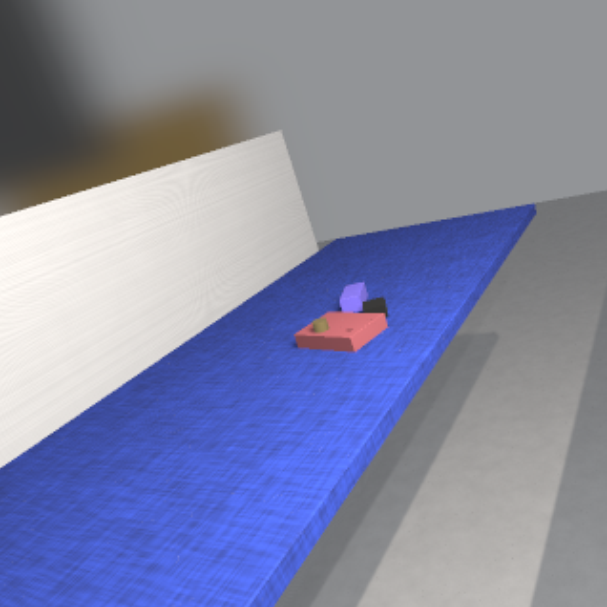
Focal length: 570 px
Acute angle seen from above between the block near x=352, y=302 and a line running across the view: 78 degrees
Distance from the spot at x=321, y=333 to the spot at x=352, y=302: 14.7 centimeters
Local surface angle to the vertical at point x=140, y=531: 90 degrees
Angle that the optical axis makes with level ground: 16 degrees
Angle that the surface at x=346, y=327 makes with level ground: 1 degree
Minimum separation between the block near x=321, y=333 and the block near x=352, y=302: 4.4 centimeters
